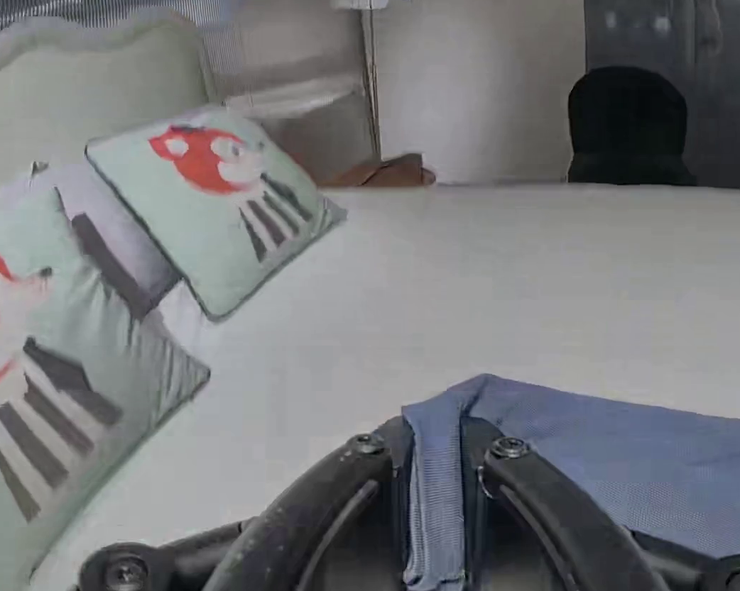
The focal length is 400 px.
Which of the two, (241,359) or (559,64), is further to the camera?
(559,64)

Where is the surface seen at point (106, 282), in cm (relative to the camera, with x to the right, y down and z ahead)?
(-35.7, -0.8, 48.0)

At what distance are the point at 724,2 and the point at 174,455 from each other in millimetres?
2991

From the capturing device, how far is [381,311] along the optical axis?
57.3 cm

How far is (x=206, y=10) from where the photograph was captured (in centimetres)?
109.9

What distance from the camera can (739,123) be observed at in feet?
5.205

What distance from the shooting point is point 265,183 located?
2.476 ft

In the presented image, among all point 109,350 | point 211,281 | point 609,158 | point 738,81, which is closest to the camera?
point 109,350

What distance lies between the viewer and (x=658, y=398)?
33.2 cm

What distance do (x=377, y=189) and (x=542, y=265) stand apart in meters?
0.568

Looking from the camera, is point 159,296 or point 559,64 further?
point 559,64

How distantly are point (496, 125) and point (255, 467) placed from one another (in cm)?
229.5

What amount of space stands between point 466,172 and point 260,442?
89.27 inches

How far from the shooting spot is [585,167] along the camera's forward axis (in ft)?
4.055

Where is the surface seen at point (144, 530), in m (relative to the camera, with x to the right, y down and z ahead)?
(-0.231, 0.232, 0.324)

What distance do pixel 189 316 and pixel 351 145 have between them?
173.0 centimetres

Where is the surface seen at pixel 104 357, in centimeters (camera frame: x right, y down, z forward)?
(-30.7, 7.7, 40.7)

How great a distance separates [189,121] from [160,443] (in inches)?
23.81

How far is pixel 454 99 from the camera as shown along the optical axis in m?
2.153

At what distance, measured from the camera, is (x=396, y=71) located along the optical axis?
85.23 inches

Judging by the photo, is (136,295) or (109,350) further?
(136,295)

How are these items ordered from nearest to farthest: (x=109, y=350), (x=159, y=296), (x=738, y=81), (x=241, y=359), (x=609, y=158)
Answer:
(x=109, y=350), (x=241, y=359), (x=159, y=296), (x=609, y=158), (x=738, y=81)

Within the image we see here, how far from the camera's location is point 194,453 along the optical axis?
0.404 m
